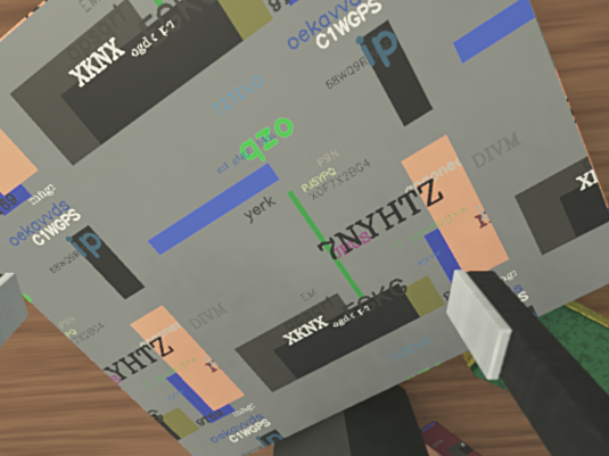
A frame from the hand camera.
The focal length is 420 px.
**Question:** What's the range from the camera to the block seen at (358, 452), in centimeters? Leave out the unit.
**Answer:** 18.9

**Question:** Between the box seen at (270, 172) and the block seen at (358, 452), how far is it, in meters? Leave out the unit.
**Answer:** 0.131

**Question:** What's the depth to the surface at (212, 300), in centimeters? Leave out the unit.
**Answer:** 17.2

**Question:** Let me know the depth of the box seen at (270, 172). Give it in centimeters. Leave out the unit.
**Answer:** 15.1

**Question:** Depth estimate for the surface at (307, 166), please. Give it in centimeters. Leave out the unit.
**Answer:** 15.1

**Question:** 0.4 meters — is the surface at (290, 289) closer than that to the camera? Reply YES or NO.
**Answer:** YES

